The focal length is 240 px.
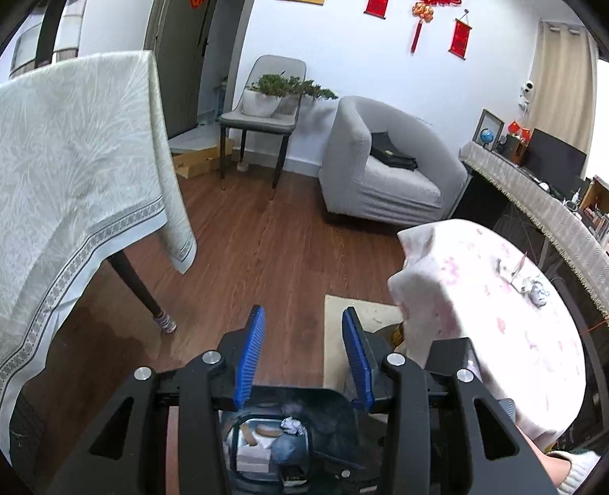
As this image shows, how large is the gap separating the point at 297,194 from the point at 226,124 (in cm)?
60.2

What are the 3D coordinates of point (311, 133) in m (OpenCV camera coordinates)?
(0.050, -0.792, 1.541)

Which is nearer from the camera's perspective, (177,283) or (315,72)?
(177,283)

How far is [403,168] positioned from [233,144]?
1129mm

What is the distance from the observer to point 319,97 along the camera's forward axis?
122.3 cm

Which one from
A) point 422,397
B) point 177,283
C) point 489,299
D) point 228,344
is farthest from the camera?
point 177,283

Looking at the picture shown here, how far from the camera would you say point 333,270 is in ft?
3.307

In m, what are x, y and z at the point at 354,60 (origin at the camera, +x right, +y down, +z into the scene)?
(0.323, -1.208, 1.184)

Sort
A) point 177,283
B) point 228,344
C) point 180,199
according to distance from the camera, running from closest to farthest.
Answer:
point 228,344 < point 180,199 < point 177,283

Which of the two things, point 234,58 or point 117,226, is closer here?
point 117,226

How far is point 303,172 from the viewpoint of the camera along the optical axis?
1717mm

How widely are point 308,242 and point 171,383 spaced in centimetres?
106.0

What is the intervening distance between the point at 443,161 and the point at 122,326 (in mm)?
1635

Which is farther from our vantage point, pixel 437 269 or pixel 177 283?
pixel 177 283

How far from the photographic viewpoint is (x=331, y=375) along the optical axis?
2.149 ft

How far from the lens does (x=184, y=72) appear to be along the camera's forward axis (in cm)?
166.7

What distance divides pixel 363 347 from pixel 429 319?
248 millimetres

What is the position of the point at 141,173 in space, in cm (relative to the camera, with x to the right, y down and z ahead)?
(-23.4, -10.8, 27.8)

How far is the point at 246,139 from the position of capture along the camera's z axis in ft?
5.219

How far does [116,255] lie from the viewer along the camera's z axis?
385 mm

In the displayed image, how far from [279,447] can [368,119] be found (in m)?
1.621

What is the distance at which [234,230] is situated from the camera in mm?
1078

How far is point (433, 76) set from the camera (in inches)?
45.67
